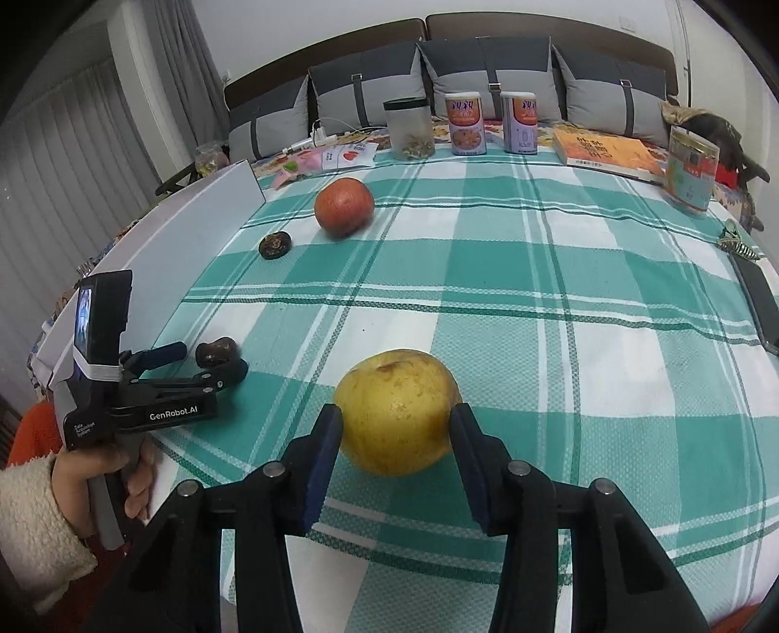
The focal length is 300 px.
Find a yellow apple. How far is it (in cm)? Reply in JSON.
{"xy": [396, 399], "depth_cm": 11.7}
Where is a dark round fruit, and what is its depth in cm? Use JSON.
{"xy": [274, 245], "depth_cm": 32.8}
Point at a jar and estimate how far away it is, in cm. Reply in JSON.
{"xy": [409, 121], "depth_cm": 42.9}
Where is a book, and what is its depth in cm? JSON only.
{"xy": [612, 155], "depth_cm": 34.8}
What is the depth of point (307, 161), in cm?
50.8
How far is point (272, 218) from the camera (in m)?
0.43
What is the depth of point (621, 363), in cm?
16.1
